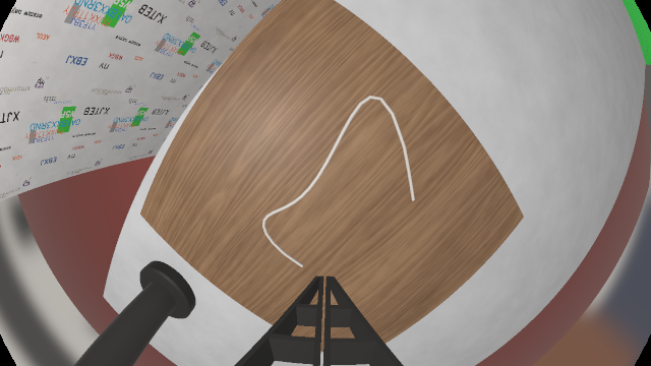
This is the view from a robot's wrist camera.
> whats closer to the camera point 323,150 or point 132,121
Point 323,150.
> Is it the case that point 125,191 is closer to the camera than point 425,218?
No.
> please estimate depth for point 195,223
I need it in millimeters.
About 209 millimetres.
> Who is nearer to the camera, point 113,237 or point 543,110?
Point 543,110.
